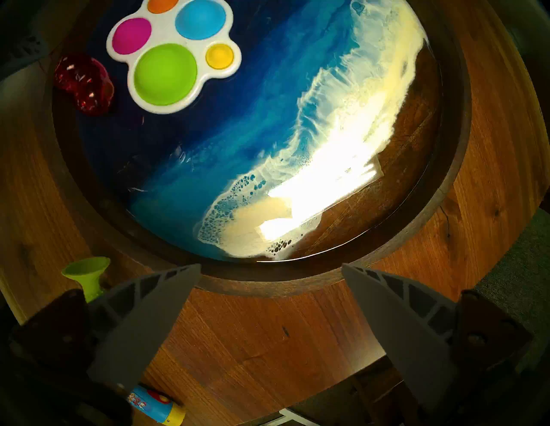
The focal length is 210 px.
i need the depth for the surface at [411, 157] 21.3 cm.
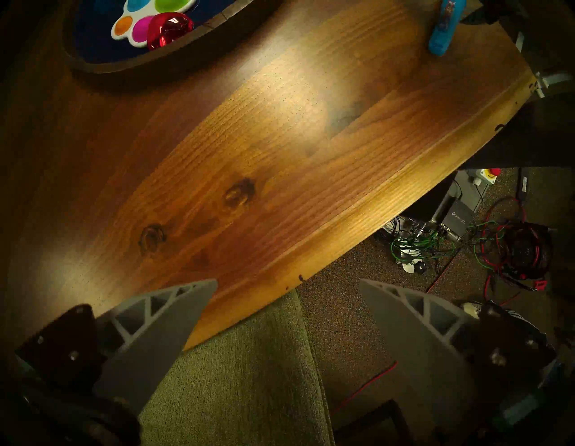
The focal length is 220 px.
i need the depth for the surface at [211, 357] 31.5 cm.
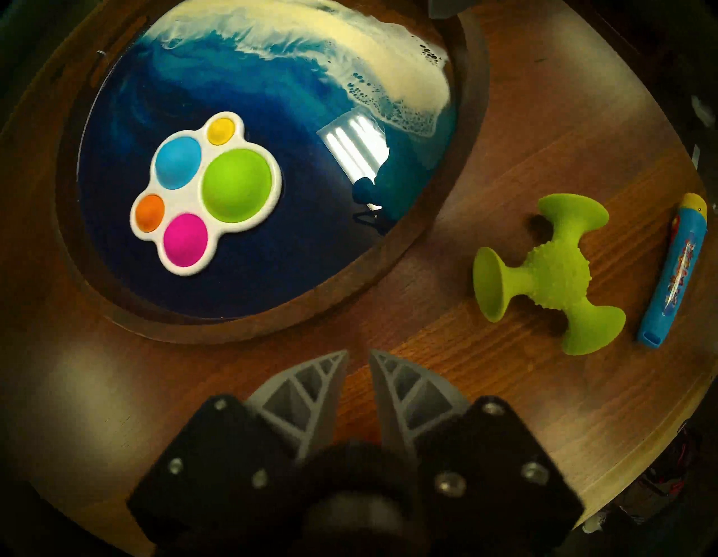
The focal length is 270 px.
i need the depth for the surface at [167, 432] 22.1 cm.
